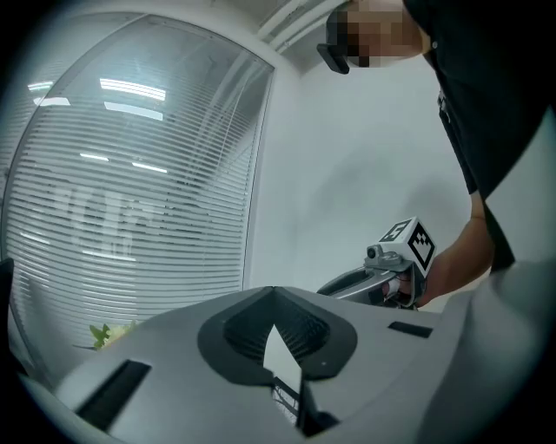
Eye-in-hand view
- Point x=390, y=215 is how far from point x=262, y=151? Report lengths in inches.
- 24.7in.
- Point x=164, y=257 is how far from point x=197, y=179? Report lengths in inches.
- 11.9in.
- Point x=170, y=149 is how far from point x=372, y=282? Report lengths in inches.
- 25.7in.
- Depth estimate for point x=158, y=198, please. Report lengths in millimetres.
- 344mm.
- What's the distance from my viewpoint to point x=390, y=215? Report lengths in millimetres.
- 407mm.
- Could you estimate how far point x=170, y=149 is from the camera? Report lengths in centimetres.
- 35.8cm.
